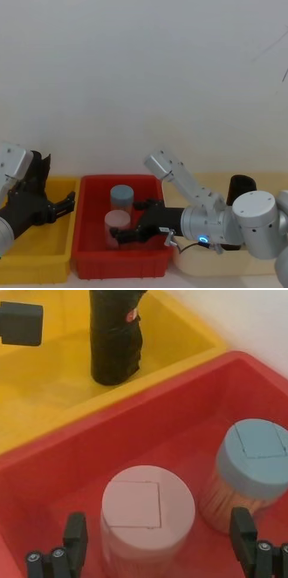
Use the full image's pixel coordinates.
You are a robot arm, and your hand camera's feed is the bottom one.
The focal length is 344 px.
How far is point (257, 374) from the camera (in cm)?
27.4
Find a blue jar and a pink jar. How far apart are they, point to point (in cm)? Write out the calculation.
Blue jar: at (260, 454), depth ~ 19.9 cm
Pink jar: at (147, 507), depth ~ 17.4 cm
Gap across the image ~ 7.1 cm
Depth gap = 19.9 - 17.4 = 2.5 cm
Distance = sqrt(gap across the image**2 + depth gap**2) = sqrt(7.1**2 + 2.5**2) = 7.5 cm
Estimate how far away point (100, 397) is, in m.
0.239
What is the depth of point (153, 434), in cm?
27.7
